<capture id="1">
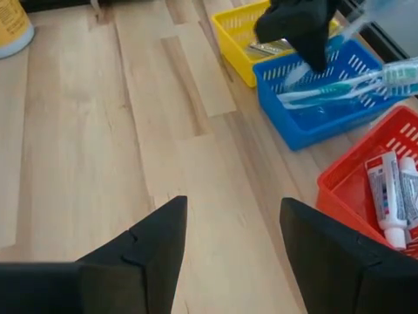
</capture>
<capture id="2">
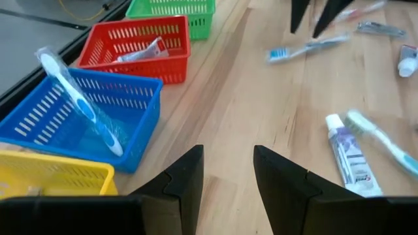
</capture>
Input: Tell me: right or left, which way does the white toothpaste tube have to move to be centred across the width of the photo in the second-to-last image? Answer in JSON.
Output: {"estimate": "left"}
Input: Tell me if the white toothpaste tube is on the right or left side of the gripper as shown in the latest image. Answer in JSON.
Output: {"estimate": "right"}
